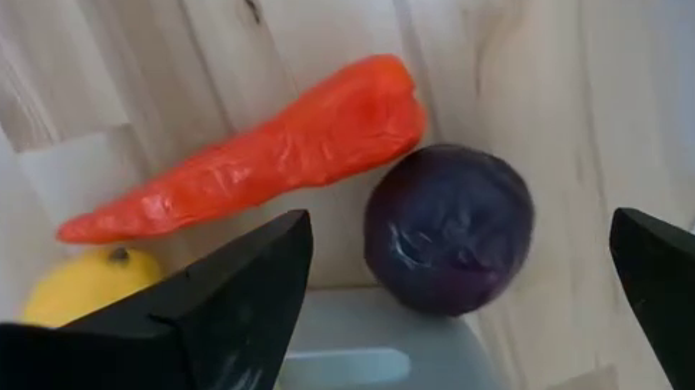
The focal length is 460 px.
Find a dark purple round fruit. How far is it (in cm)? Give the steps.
Location: (448, 229)
Endpoints: (419, 312), (473, 149)
Span in pixels = sqrt((473 - 419)^2 + (312 - 149)^2) = 172 px
Physical span: about 6.1 cm
Distance from the camera = focal length * physical span / span in pixels = 460 * 6.1 / 172 = 16.3 cm
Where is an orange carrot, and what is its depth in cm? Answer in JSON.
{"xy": [255, 150], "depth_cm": 15.8}
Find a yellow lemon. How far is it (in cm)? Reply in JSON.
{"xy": [92, 286], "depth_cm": 15.7}
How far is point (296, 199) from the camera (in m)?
0.193
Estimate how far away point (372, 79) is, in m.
0.155
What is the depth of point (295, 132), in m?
0.157
